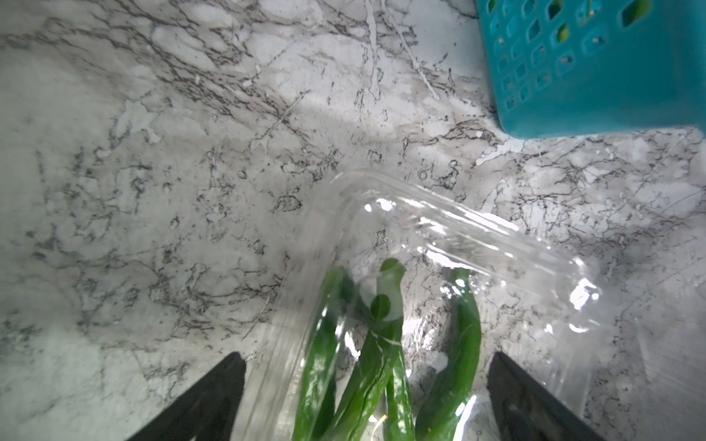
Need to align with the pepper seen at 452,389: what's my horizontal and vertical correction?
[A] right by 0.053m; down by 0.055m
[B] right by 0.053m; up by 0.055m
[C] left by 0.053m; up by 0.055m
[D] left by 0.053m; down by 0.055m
[A] right by 0.053m; down by 0.055m
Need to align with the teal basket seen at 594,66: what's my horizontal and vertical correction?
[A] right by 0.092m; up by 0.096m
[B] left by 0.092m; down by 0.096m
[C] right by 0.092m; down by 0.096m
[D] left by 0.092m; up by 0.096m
[A] right by 0.092m; up by 0.096m
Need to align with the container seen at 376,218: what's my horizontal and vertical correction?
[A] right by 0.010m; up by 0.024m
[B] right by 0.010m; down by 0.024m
[A] right by 0.010m; up by 0.024m
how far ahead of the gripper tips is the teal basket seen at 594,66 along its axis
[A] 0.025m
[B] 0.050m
[B] 0.050m
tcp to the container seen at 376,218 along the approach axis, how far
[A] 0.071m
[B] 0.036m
[A] 0.071m
